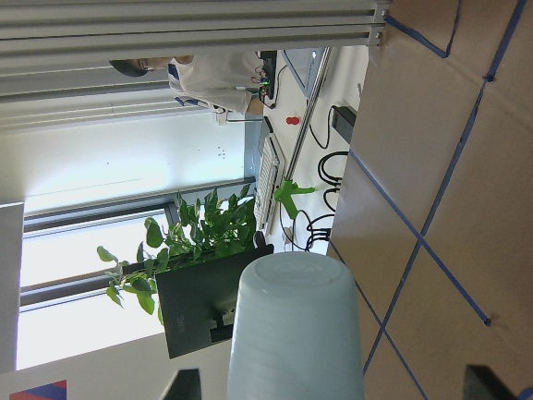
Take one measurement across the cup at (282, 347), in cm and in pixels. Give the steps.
True size: about 6.9 cm
Opposite edges: (231, 347), (359, 347)
Apparent size = 359 - 231 = 128 px
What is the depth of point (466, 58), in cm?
49.4
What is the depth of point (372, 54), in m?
0.663
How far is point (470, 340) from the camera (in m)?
0.582
